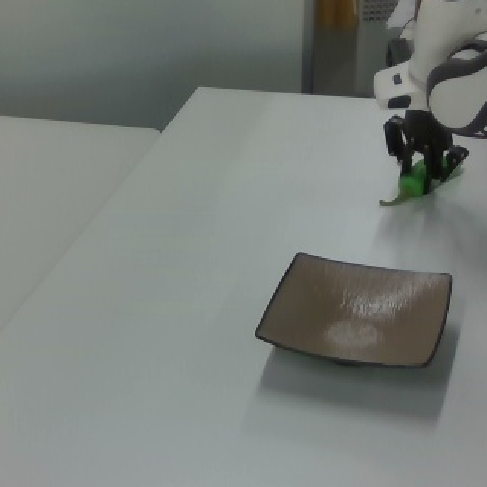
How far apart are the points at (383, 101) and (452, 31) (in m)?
0.141
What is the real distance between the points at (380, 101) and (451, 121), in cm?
15.9
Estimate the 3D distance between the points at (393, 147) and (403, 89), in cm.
16.4
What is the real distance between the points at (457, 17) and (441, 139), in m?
0.223
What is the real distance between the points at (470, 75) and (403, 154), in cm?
32.3
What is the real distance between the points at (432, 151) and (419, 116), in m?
0.081
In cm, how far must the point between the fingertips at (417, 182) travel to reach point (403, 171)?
3.0
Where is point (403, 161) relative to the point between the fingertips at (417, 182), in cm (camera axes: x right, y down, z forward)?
-3.0, -3.0, -2.7
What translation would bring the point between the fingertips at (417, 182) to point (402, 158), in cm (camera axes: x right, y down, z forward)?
-3.3, -3.4, -2.9
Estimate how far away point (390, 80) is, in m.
1.353
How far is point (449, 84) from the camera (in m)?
1.184
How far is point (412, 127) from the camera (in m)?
1.394
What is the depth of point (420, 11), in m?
1.258
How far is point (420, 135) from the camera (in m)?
1.394
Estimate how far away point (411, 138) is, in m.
1.435
